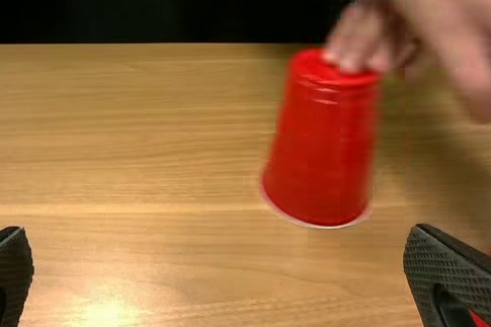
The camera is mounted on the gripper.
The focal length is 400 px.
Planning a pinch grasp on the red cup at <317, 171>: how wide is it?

about 0.070m

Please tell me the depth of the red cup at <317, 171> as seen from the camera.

about 0.283m

